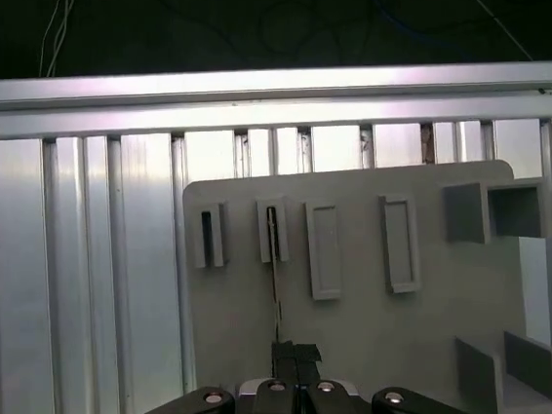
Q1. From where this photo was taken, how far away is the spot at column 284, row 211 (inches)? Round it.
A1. about 8 in

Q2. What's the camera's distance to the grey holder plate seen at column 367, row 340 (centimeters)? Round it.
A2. about 24 cm

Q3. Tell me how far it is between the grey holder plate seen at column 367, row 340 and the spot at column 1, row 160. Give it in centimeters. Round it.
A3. about 25 cm

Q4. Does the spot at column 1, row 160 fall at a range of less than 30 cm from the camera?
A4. yes

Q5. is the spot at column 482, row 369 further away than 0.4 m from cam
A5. no

